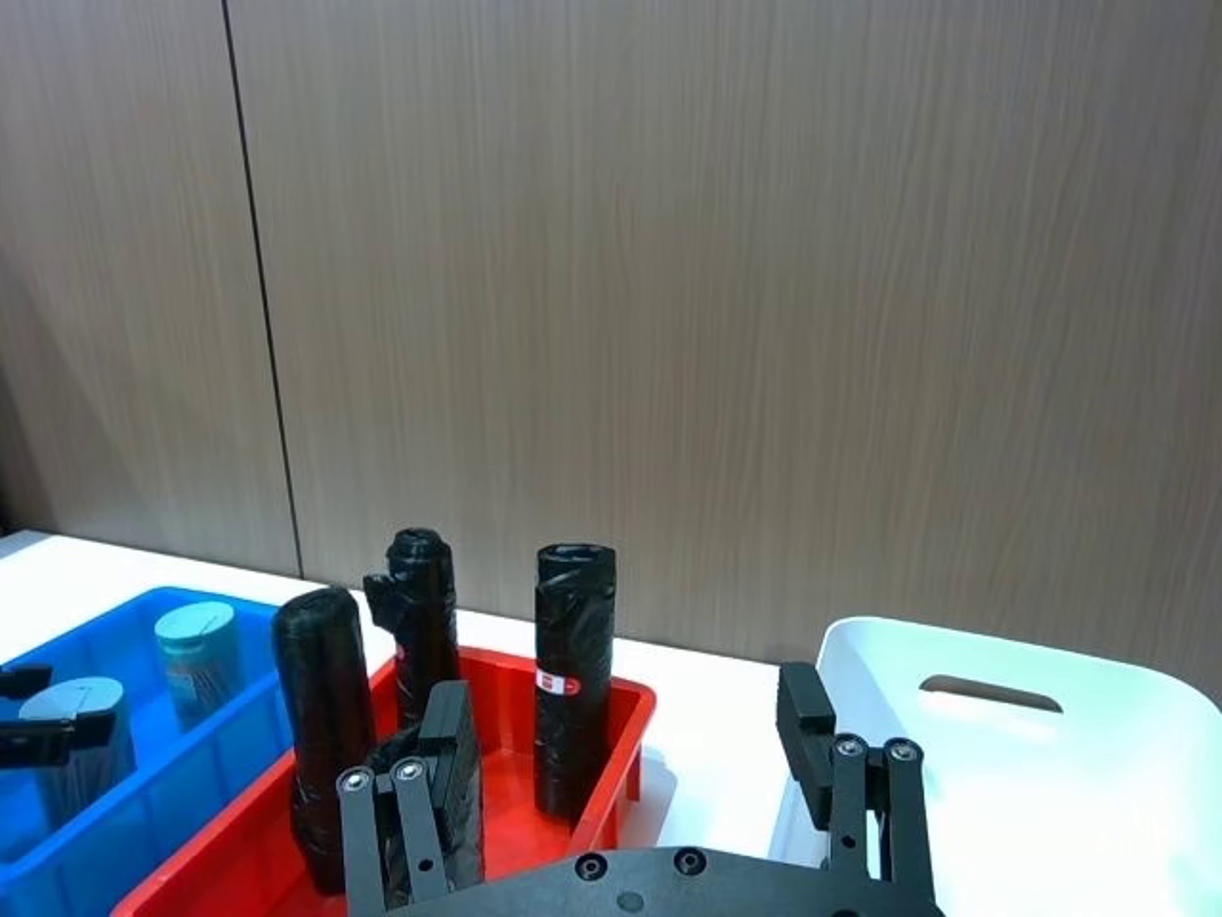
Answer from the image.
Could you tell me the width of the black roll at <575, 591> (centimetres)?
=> 4.1 centimetres
